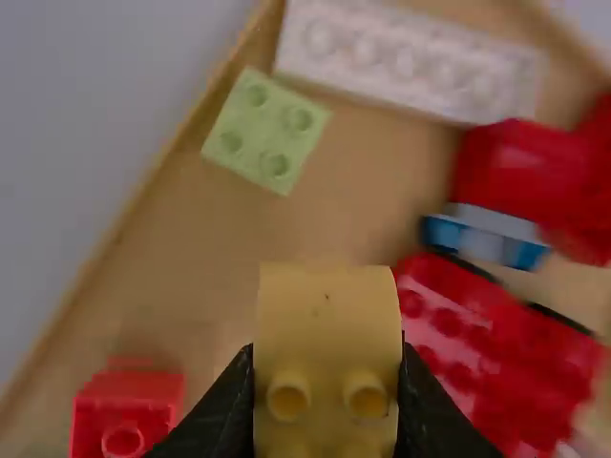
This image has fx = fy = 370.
Query: To push the red plastic wheeled block at pixel <126, 409> toward the pale green block at pixel <263, 135>, which side of the red plastic wheeled block at pixel <126, 409> does my hand go on, left or right, from the camera's view?
Result: left
Query: Starting your eye at the pale green block at pixel <263, 135> in the image and moving it to the red plastic wheeled block at pixel <126, 409>, does your gaze move right or left?
Result: left
Query: Should someone behind the camera, looking the same way, grab the tan tray at pixel <166, 290> with their left or right hand if they want to reach across their body?
Result: right
